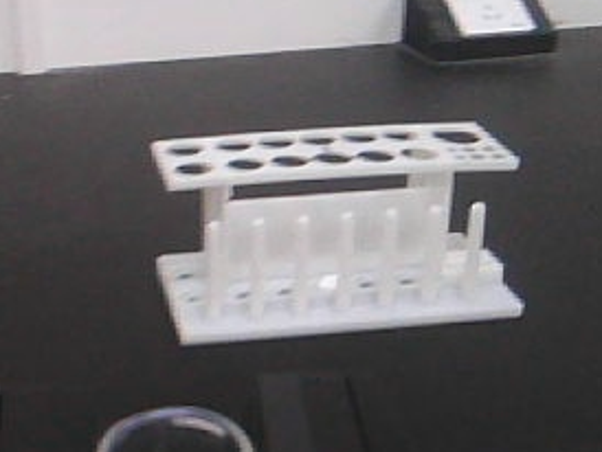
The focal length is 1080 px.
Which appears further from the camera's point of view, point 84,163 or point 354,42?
point 354,42

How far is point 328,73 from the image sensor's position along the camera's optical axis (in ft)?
3.848

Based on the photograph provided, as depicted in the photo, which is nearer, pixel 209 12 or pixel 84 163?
pixel 84 163

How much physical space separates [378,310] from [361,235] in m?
0.049

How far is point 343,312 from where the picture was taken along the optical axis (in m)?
0.682

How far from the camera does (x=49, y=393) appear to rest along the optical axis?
0.589 meters

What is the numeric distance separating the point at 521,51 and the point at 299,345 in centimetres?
69.8

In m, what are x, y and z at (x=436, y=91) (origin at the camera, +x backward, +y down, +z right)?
(-1.126, -0.139, 0.137)

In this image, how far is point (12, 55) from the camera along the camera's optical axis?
1137 mm

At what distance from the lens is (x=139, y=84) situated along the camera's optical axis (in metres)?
1.111

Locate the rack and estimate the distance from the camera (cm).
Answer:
(337,233), 69.4 cm

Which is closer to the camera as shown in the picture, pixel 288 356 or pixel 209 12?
pixel 288 356

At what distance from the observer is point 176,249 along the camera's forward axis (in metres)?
0.766

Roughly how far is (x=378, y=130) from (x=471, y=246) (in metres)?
0.098

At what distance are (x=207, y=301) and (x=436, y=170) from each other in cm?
16.4

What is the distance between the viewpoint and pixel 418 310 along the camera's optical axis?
2.261 feet

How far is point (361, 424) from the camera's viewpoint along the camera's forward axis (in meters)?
0.109

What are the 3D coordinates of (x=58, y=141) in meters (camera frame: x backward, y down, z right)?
(-0.955, -0.076, -0.218)
